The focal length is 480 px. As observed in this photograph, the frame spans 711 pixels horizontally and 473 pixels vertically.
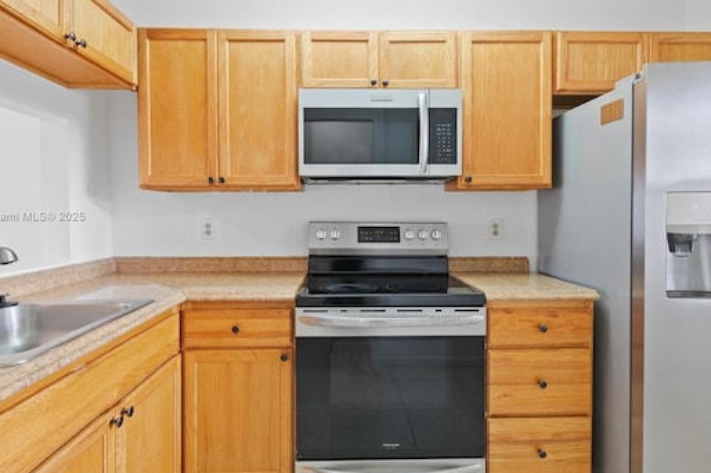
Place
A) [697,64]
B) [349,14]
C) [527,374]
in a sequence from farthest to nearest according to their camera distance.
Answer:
[349,14] > [527,374] > [697,64]

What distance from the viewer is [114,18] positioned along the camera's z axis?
194 centimetres

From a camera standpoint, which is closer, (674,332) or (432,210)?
(674,332)

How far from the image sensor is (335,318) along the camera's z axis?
6.25ft

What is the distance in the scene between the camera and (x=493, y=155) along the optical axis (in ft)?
7.44

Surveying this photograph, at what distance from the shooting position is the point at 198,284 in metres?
2.11

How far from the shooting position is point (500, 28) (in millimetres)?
2516

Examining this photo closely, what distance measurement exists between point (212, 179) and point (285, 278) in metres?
0.59

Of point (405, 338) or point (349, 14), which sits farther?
point (349, 14)

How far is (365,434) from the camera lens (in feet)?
6.41

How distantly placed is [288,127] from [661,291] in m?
1.65

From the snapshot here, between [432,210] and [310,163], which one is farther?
[432,210]

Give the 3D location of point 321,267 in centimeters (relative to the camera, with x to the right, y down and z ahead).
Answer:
(-18, 16, 251)

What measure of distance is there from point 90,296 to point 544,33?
7.55 ft

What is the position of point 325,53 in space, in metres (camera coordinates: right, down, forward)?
(-0.14, -0.87, 2.21)

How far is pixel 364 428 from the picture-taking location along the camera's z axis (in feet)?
6.41

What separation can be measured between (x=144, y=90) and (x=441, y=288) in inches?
64.6

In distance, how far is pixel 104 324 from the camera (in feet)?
4.45

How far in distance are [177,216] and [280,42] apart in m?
1.06

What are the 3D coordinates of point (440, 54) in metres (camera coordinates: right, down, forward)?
(0.40, -0.87, 2.23)

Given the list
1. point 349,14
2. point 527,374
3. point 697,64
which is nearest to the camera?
point 697,64

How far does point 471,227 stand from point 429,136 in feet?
2.18

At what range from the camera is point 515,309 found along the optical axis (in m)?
1.97
